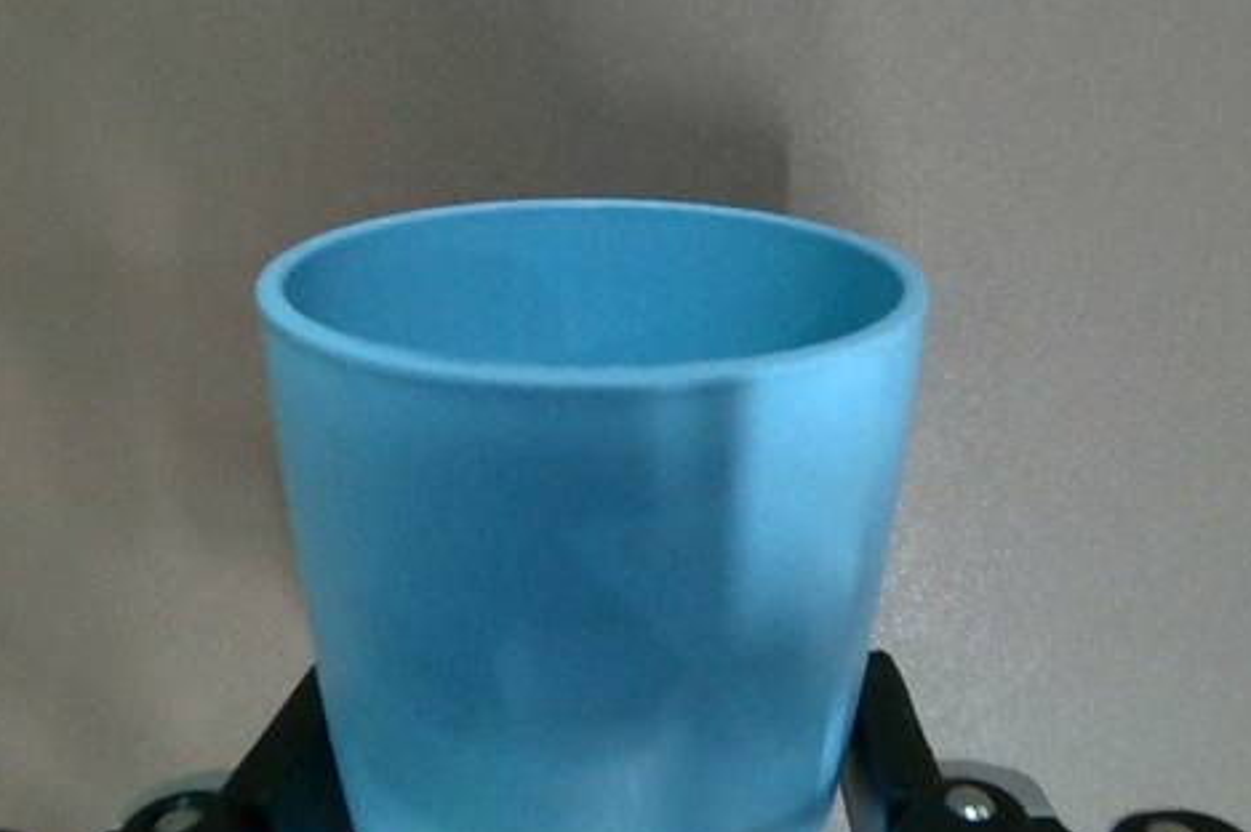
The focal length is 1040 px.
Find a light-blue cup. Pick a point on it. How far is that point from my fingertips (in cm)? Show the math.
Where the fingertips would meet: pixel (605, 694), depth ~ 16.4 cm
Light-blue cup: pixel (593, 433), depth ~ 9.5 cm
Ahead = object depth - fingertip depth = 9.5 - 16.4 = -6.9 cm
Right of the fingertips ~ 0.3 cm
Down from the fingertips ~ -4.9 cm
Total distance = sqrt(ahead**2 + right**2 + down**2) = sqrt((-6.9)**2 + 0.3**2 + (-4.9)**2) = 8.5 cm
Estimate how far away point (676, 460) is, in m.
0.098
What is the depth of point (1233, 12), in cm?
17.1
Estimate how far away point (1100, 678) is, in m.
0.188
